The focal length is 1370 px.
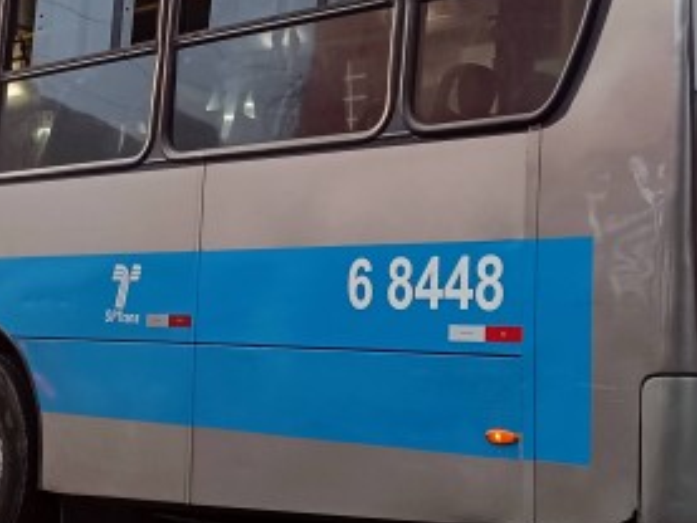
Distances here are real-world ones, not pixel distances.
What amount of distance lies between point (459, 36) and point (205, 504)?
2165mm

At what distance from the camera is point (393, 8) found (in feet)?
16.7

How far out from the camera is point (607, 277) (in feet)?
14.4

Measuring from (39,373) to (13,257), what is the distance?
61cm

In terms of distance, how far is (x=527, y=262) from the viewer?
4567 mm

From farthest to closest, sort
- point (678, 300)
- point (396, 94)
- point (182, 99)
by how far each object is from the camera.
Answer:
point (182, 99) > point (396, 94) > point (678, 300)

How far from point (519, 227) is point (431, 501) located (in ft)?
3.30

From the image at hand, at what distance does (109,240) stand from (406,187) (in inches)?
70.9

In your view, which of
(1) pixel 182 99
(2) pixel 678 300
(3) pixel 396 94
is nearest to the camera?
(2) pixel 678 300

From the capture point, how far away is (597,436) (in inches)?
172

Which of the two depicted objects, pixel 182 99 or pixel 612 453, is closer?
pixel 612 453

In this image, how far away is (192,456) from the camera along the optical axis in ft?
18.7

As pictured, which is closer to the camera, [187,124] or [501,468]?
[501,468]

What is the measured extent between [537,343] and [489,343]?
0.19 m

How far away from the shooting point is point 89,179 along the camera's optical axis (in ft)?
20.8

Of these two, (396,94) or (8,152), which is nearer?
(396,94)

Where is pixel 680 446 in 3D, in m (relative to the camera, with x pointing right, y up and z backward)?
(0.99, -0.55, -4.20)

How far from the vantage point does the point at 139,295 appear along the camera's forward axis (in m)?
6.01

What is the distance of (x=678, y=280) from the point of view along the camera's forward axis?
4246mm

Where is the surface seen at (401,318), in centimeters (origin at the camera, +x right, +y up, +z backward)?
(19, -20, -491)

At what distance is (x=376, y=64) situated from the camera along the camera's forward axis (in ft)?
16.8

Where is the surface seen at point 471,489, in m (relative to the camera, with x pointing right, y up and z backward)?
(0.41, -0.76, -4.69)

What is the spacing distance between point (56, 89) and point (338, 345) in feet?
7.76
